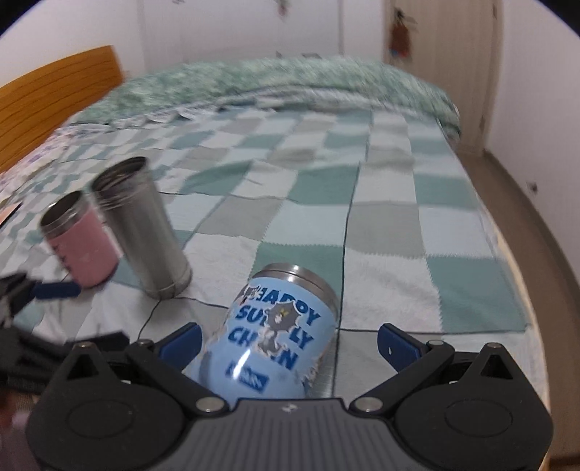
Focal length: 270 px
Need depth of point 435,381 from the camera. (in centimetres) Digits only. 7.1
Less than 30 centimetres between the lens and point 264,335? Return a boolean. True
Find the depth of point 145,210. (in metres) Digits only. 0.213
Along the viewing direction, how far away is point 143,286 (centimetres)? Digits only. 27.6
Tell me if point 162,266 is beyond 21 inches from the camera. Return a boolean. False
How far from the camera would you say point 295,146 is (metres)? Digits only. 0.549
